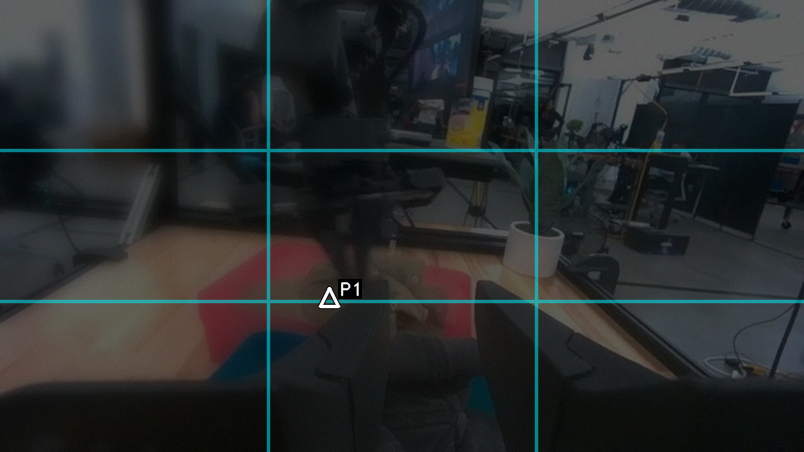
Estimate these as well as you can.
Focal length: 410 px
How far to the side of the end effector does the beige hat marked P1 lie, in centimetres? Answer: 7.1 left
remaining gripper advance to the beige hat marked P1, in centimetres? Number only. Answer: 21.7
